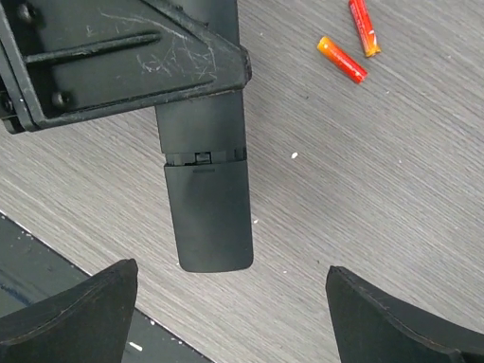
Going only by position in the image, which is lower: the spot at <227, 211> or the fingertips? The fingertips are lower in the image.
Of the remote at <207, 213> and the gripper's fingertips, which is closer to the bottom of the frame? The gripper's fingertips are closer to the bottom edge than the remote at <207, 213>.
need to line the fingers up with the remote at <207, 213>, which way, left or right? For the remote at <207, 213>, it's left.
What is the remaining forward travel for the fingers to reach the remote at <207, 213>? Something like 1.3 inches.
